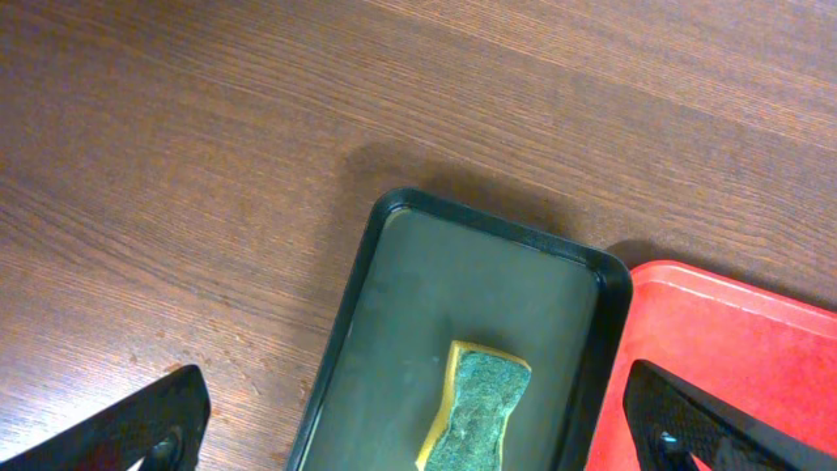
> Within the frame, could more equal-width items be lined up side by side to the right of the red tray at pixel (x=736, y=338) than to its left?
no
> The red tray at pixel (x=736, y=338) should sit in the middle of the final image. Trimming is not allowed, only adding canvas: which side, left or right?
right
